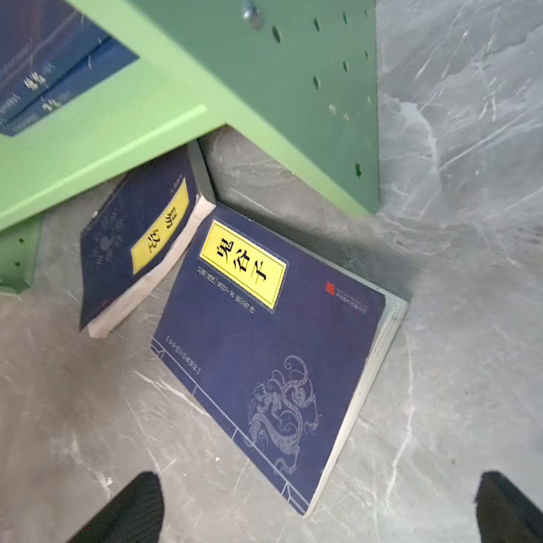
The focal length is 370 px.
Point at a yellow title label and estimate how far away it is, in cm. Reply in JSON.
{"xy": [232, 253], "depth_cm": 27.9}
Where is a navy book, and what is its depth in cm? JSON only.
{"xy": [111, 56], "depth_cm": 16.0}
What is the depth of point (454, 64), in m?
0.219
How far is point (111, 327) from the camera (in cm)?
35.8
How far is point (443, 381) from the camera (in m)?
0.192
